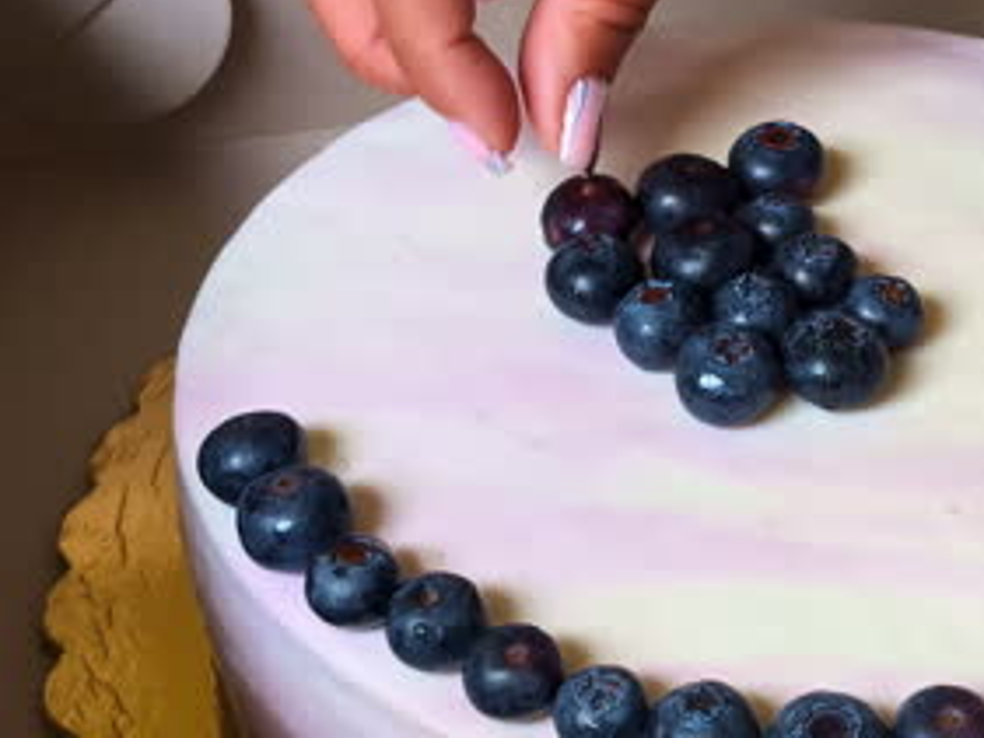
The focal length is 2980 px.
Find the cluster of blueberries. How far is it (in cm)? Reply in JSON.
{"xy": [730, 281], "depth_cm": 45.6}
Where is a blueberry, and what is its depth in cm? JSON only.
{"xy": [292, 515], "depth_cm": 42.6}
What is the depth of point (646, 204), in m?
0.478
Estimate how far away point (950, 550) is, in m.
0.436
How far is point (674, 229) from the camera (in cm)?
46.5
